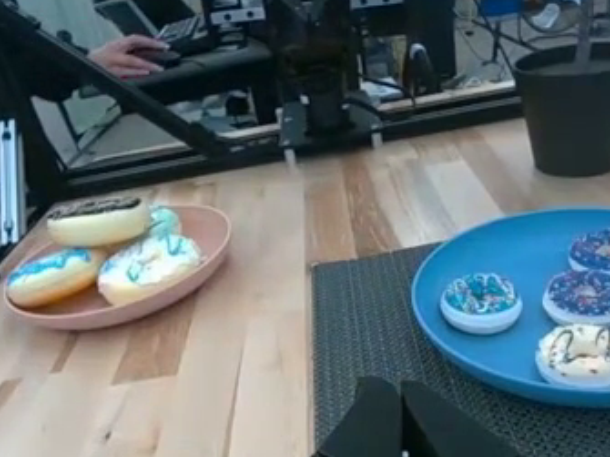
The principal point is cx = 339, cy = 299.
x, y, z in centimetres of the dark donut relative to the camera (x right, y up, z backward)?

(-19.4, 7.1, -46.7)

